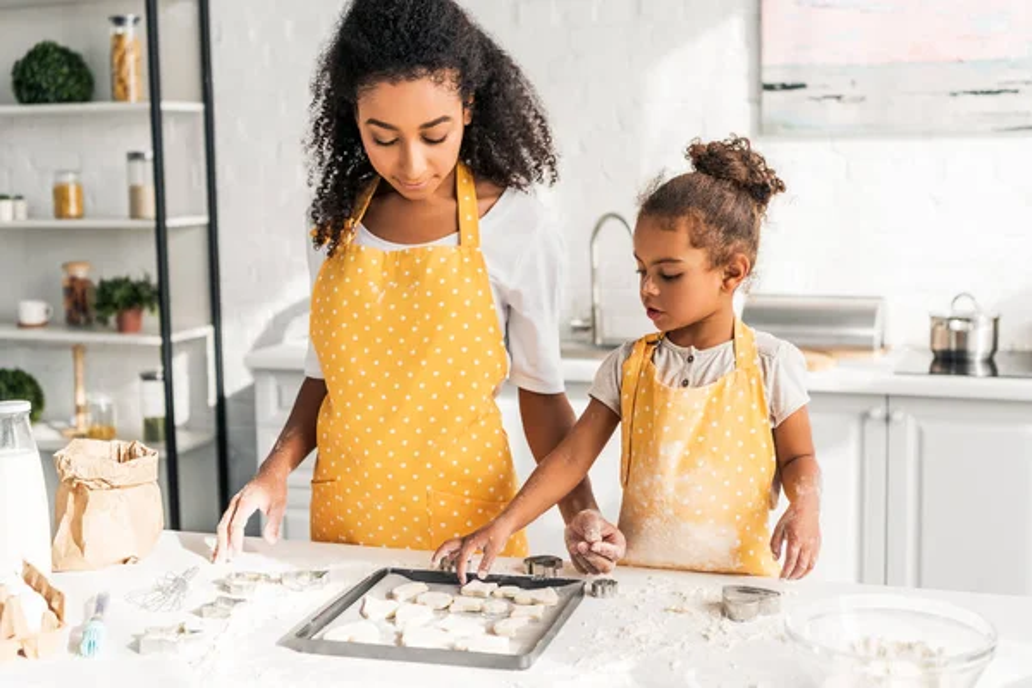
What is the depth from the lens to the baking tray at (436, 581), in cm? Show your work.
Edge pixels: (281, 642), (583, 581)
Actual span parallel to the image plane ≈ 32.4 cm
Apparent span = sqrt((583 - 281)^2 + (642 - 581)^2) = 308 px
Focal length ≈ 1250 px
Depth = focal length * actual span / apparent span = 1250 * 32.4 / 308 = 131.5 cm
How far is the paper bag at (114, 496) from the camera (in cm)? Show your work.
Edge pixels: (104, 440), (104, 568)
Actual span parallel to the image plane ≈ 16.2 cm
Apparent span = 568 - 440 = 128 px
Depth = focal length * actual span / apparent span = 1250 * 16.2 / 128 = 158.2 cm
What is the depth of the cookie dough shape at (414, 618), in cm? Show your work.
Edge pixels: (393, 619), (434, 611)
Actual span parallel to the image plane ≈ 4.4 cm
Apparent span = sqrt((434 - 393)^2 + (619 - 611)^2) = 42 px
Depth = focal length * actual span / apparent span = 1250 * 4.4 / 42 = 131.0 cm
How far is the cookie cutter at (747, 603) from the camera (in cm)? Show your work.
Edge pixels: (721, 601), (781, 604)
Actual span parallel to the image plane ≈ 6.4 cm
Apparent span = sqrt((781 - 721)^2 + (604 - 601)^2) = 60 px
Depth = focal length * actual span / apparent span = 1250 * 6.4 / 60 = 133.3 cm
